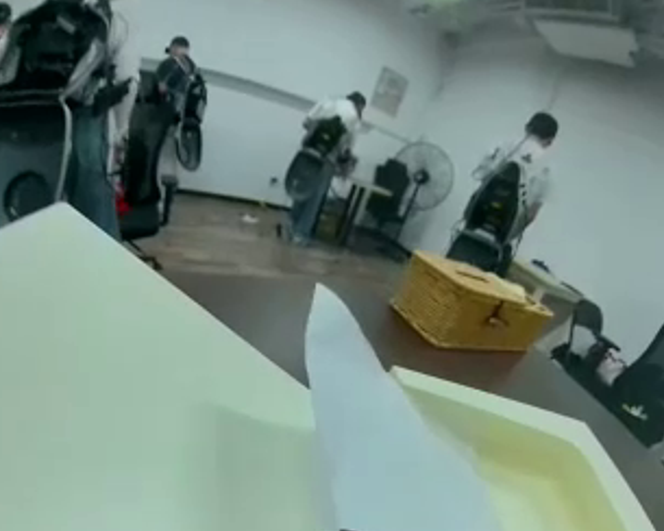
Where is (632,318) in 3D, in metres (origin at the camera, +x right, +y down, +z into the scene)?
(2.528, 0.259, 2.231)

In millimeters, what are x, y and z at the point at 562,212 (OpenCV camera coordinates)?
(2207, -639, 2962)

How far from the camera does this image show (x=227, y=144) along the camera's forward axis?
4.037m

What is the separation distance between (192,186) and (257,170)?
83.1 centimetres

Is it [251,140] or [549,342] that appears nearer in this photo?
[549,342]

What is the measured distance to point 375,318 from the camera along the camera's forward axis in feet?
1.542

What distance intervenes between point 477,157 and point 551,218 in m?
1.238

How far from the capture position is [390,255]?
426.4cm

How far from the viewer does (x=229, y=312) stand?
1.199 feet

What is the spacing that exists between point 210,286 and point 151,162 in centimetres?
167.8

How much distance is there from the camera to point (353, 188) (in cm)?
387.4

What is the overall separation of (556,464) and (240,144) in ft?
14.470

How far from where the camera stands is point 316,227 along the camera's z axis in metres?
4.215

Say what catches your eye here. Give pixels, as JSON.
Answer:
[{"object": "pale folder", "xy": [11, 471]}]

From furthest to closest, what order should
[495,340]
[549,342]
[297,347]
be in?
1. [549,342]
2. [495,340]
3. [297,347]

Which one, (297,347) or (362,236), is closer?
(297,347)

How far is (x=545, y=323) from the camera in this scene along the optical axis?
0.570 m

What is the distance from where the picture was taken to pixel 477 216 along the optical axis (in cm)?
193.6
